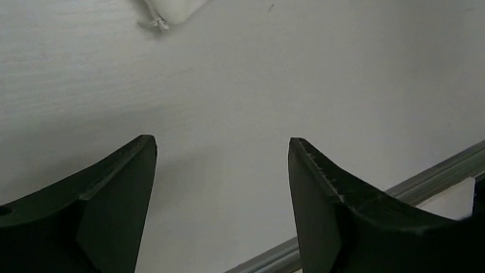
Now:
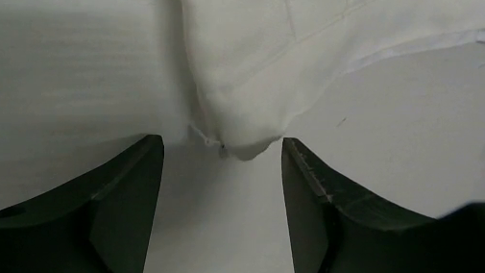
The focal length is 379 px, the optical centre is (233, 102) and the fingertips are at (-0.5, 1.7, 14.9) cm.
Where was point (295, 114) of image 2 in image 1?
out of view
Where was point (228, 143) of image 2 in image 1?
[166, 16]
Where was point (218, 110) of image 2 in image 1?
out of view
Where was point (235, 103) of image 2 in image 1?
out of view
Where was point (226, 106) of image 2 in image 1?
out of view
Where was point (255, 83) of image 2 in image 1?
out of view
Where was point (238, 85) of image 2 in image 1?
out of view
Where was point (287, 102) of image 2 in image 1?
out of view
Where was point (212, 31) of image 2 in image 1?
out of view
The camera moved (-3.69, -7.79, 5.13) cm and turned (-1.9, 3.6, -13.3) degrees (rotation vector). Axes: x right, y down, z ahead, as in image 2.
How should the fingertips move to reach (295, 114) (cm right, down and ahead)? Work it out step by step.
Same point in image 1: out of view, so can't triangulate
Estimated depth ≈ 16.9 cm
Right of the camera = (x - centre x) · depth / focal length = (295 - 233) · 16.9 / 379 = 2.8 cm
Down from the camera = (y - centre y) · depth / focal length = (114 - 102) · 16.9 / 379 = 0.5 cm
Offset = (right, down, depth) - fingertips = (2.8, 0.5, 16.9) - (-0.5, 1.7, 14.9) = (3.3, -1.2, 2.0) cm
Would closing now pinch that exact spot? no
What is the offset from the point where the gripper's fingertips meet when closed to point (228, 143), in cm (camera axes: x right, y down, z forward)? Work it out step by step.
Same point in image 1: (166, 16)
Lens distortion: small
Corrected for the turn = (166, 16) rotated by (1.9, -3.6, 13.3) degrees = (164, -15)
Parallax in y = -15 - 143 = -158 px
Pixels from centre = -15 - 102 = -117 px
Depth = (focal length · move down - pixels from centre · move ahead) / parallax = (379 · (-7.79) - (-117) · 5.13) / (-158) = (-2952.41 - (-600.21)) / (-158) = -2352.2 / (-158) = 14.9 cm
Right of the camera = (x - centre x) · depth / focal length = (228 - 233) · 14.9 / 379 = -0.2 cm
Down from the camera = (y - centre y) · depth / focal length = (143 - 102) · 14.9 / 379 = 1.6 cm
Offset = (right, down, depth) - fingertips = (-0.2, 1.6, 14.9) - (-0.5, 1.7, 14.9) = (0.3, -0.1, 0.0) cm
Would closing now pinch that exact spot? yes
